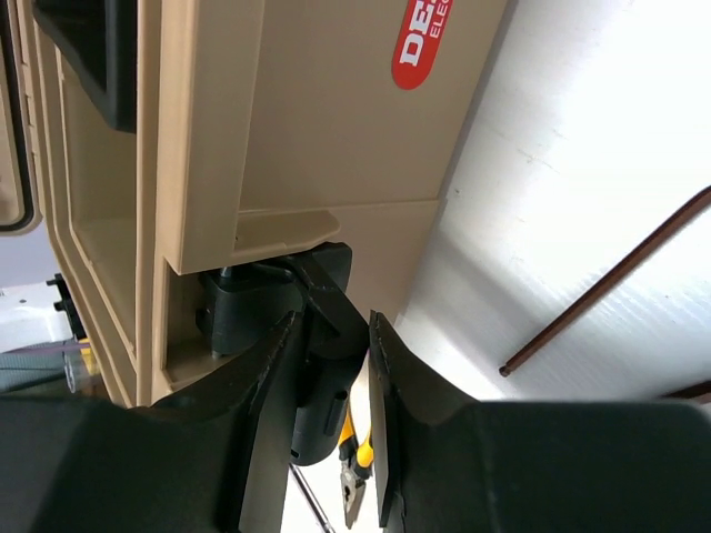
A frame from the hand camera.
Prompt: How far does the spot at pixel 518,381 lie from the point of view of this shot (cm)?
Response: 24.3

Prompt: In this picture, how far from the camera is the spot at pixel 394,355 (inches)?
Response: 4.0

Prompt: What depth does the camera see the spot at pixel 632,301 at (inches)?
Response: 7.6

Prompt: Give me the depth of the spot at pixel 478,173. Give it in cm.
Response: 24.1

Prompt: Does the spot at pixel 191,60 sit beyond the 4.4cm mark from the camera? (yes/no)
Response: Yes.

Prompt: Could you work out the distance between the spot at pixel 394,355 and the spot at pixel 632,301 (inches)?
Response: 5.8

